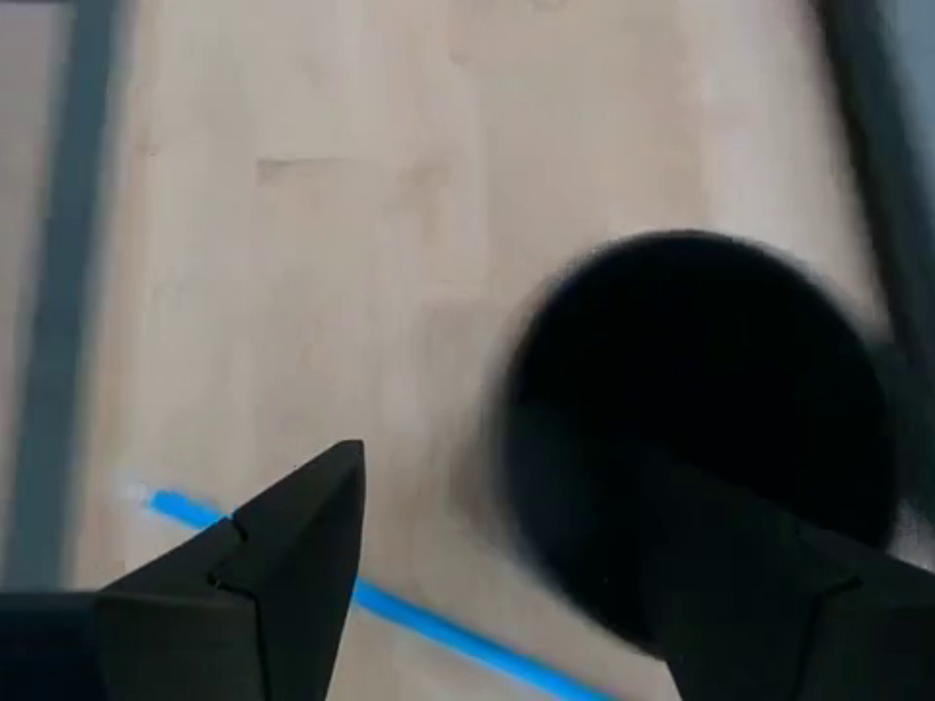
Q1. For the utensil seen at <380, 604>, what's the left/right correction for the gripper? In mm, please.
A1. 25 mm to the left

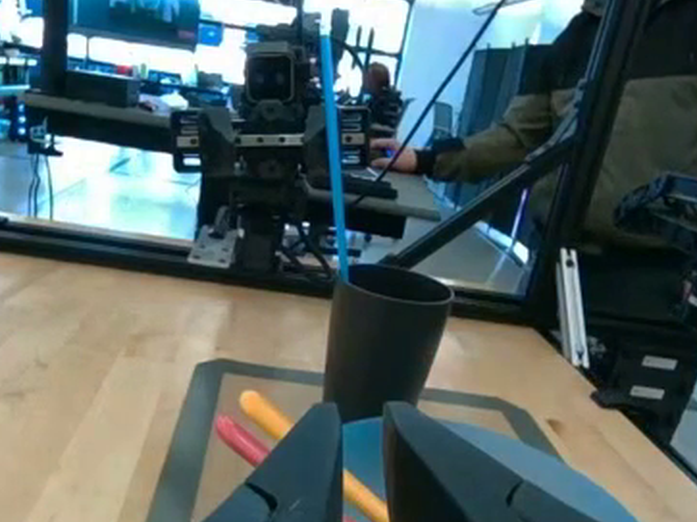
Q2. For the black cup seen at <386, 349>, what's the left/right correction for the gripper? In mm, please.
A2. 42 mm to the right

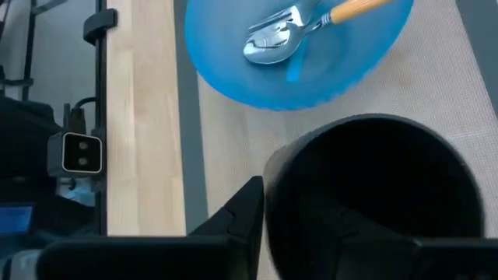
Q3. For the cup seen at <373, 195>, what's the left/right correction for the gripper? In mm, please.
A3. 54 mm to the right

